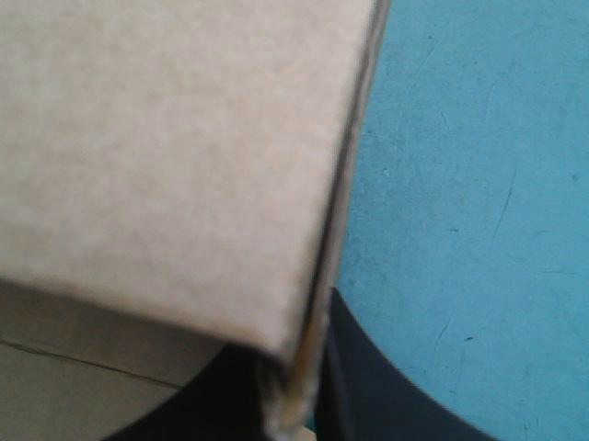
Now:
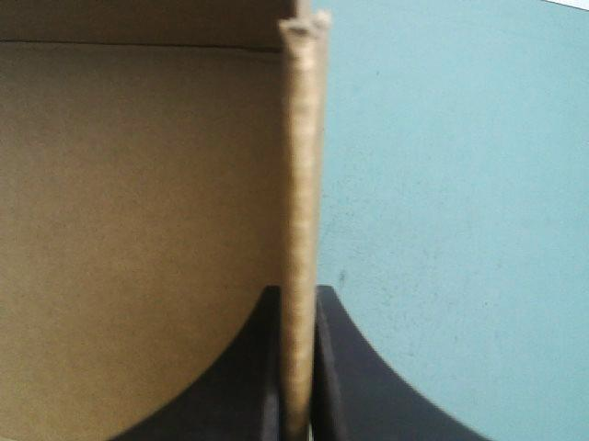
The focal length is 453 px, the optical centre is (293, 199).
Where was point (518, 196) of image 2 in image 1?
out of view
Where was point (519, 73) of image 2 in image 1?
out of view
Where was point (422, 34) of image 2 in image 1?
out of view
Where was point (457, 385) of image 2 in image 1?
out of view
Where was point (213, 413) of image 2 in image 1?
on the gripper
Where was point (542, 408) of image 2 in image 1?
out of view
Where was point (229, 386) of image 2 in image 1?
on the gripper
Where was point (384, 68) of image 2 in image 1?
out of view
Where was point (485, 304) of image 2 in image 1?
out of view
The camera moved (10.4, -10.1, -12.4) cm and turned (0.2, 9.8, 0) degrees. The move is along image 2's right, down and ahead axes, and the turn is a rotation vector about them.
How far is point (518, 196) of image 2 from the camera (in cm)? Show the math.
Match in image 1: out of view, so can't triangulate
Estimated depth ≈ 44.5 cm
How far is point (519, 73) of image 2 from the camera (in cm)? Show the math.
Match in image 1: out of view, so can't triangulate
Estimated depth ≈ 48.5 cm
